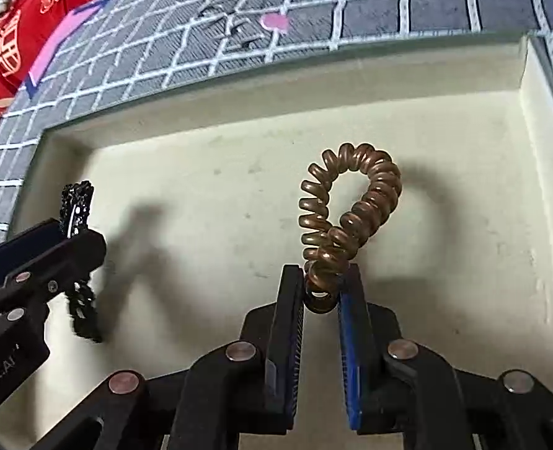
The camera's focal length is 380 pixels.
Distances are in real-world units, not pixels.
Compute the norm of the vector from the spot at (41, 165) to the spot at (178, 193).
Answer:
118 mm.
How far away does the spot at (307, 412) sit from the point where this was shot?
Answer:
126 mm.
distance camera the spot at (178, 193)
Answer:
189 mm.
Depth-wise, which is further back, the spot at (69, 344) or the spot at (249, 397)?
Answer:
The spot at (69, 344).
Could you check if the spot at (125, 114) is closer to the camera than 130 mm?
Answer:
No.
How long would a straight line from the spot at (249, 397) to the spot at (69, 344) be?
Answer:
162 mm.
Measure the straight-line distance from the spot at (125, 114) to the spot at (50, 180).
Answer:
83 mm.
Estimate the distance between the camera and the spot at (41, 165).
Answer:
222 mm.
